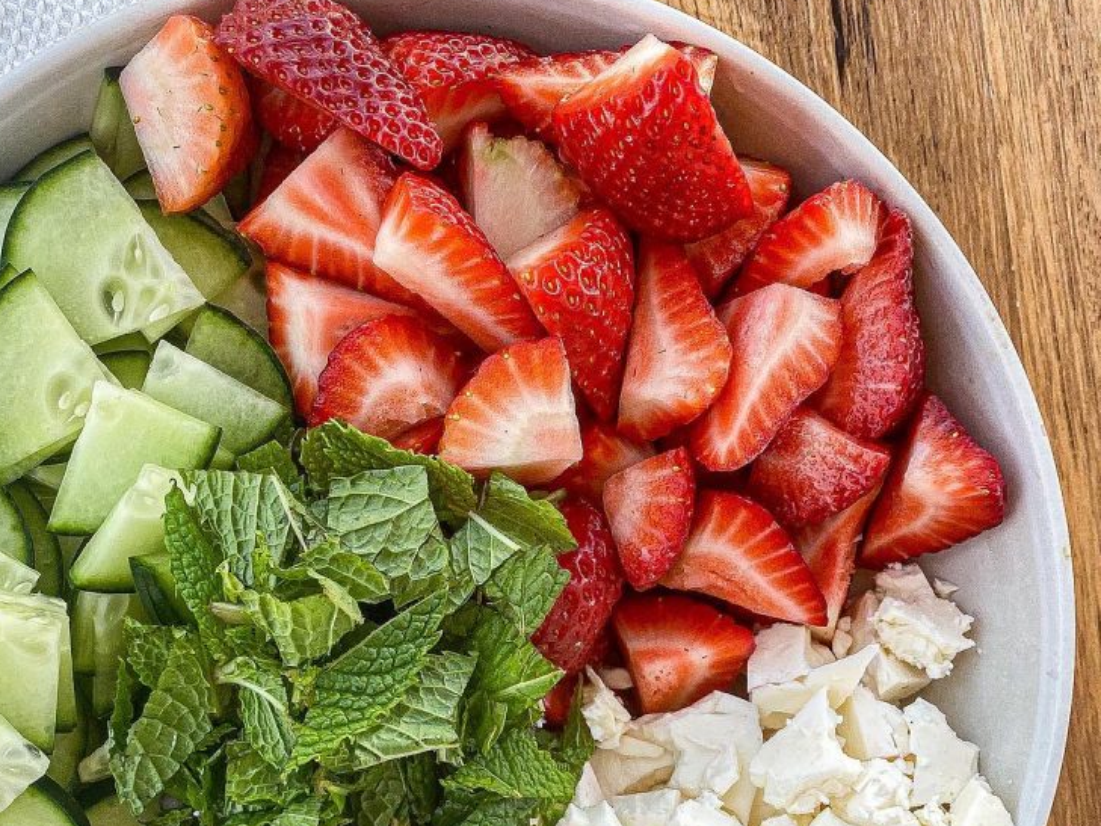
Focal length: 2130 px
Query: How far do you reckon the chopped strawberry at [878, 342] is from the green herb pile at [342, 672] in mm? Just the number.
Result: 108
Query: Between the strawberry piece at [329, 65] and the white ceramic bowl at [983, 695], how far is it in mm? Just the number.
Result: 156
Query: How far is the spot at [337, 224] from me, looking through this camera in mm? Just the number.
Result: 366
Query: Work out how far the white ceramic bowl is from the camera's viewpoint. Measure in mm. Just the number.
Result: 373
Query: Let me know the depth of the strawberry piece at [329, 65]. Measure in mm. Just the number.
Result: 355
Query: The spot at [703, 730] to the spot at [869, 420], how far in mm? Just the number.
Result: 61
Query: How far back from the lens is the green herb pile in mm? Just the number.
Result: 348
